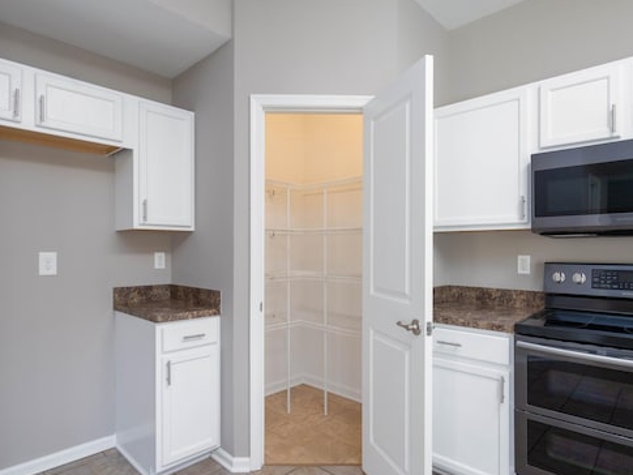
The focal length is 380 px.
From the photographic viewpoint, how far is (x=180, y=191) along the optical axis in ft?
8.05

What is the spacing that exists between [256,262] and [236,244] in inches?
6.0

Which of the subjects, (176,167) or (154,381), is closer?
(154,381)

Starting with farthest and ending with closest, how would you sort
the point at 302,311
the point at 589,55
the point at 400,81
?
the point at 302,311 → the point at 589,55 → the point at 400,81

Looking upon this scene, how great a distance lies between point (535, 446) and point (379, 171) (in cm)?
146

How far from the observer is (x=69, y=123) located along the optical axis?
2032 millimetres

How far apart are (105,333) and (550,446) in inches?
98.6

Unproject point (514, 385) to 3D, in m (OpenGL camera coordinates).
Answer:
(0.92, -0.69, -1.78)

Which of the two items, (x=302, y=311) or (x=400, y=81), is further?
(x=302, y=311)

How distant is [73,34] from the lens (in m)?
2.20

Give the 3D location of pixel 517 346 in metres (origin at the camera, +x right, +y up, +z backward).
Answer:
(0.93, -0.50, -1.77)

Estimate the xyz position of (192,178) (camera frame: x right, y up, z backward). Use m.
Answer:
(-0.81, 0.39, -2.51)

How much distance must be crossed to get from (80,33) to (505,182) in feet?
8.24

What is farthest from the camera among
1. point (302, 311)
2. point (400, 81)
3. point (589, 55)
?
point (302, 311)

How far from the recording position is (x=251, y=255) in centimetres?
220

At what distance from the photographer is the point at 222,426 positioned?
227cm

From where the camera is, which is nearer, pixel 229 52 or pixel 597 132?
pixel 597 132

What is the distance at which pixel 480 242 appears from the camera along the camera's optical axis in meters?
2.53

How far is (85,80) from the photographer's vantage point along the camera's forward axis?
7.75 ft

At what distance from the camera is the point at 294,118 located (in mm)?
3546

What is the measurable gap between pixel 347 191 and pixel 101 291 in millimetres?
1960

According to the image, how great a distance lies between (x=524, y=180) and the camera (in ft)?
6.62

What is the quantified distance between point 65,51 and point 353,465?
9.77 feet
